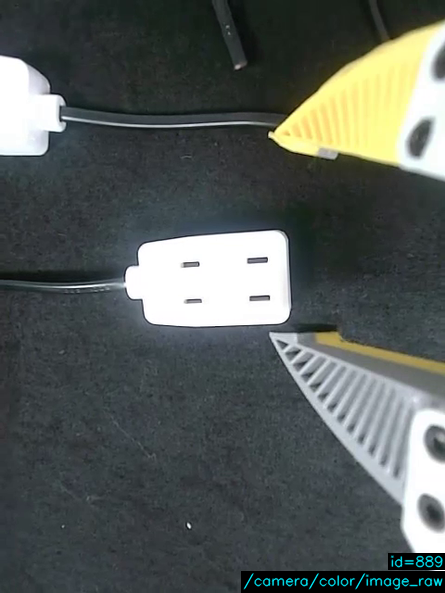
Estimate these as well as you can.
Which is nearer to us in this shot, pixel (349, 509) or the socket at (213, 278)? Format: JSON {"result": "socket at (213, 278)"}
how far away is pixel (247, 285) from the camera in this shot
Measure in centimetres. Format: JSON {"result_cm": 13.1}
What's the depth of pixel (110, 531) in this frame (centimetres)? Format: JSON {"result_cm": 17.0}
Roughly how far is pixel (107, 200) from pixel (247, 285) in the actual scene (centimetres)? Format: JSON {"result_cm": 6.3}
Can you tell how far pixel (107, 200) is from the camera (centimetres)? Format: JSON {"result_cm": 15.3}
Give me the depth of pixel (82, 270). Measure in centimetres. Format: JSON {"result_cm": 15.8}
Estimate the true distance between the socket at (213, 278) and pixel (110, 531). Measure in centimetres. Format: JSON {"result_cm": 11.4}
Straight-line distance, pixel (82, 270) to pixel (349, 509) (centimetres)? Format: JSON {"result_cm": 13.2}
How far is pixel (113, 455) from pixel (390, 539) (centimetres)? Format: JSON {"result_cm": 10.8}
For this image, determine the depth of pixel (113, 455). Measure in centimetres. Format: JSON {"result_cm": 16.5}
